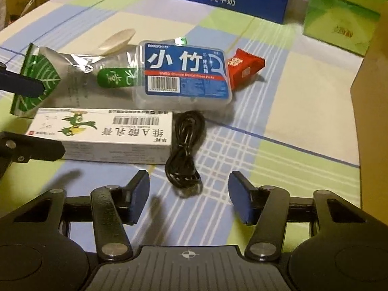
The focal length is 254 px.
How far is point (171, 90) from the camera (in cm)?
20.3
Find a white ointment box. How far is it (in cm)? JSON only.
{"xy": [107, 136], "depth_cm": 18.7}
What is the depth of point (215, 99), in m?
0.215
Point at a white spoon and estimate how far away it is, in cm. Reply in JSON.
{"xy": [118, 38], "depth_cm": 30.3}
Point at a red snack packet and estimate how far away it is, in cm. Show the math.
Location: (245, 67)
Opposite edges: (230, 58), (251, 78)
Size in pixels = √((251 - 230)² + (78 - 58)²) = 29 px
Real size ≈ 3.2 cm
Depth = focal length · real size / size in pixels = 254 · 3.2 / 29 = 28.0 cm
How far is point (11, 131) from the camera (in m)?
0.215
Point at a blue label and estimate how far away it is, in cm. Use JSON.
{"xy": [185, 73], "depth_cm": 21.1}
